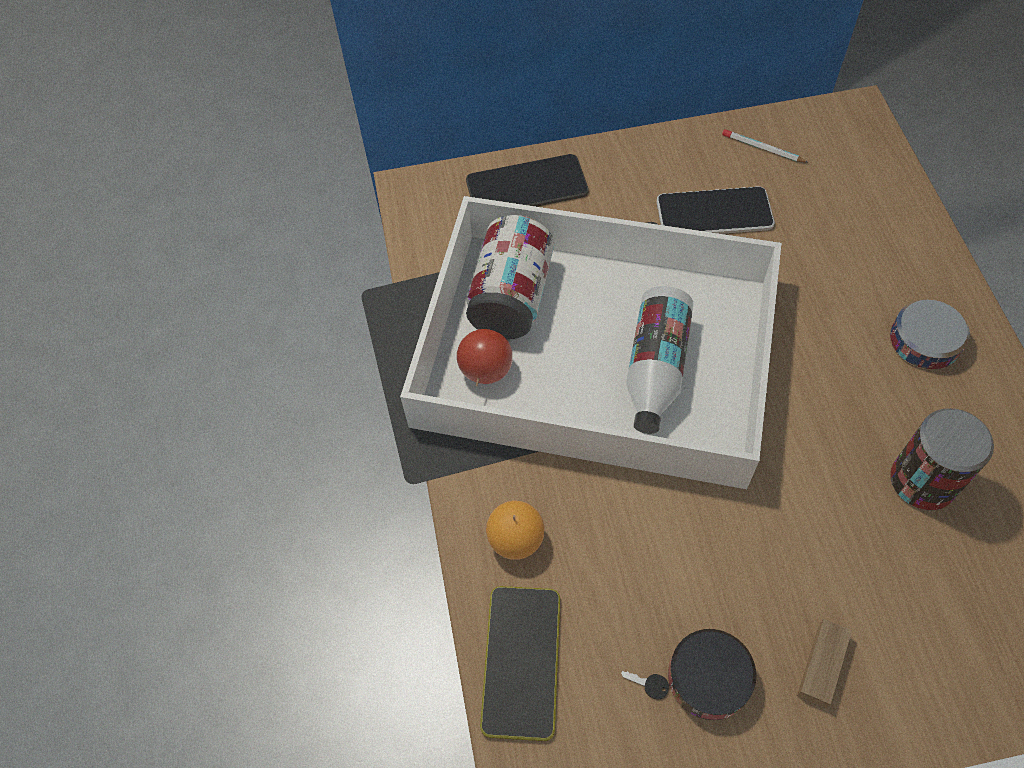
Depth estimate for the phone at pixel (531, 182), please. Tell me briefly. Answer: Estimated at 133cm.
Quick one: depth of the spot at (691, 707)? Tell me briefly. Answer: Looks like 95cm.
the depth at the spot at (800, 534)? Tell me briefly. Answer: Somewhere near 107cm.
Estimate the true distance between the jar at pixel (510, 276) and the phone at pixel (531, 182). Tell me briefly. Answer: Close to 24cm.
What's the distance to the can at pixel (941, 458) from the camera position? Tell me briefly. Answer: Roughly 99cm from the viewpoint.
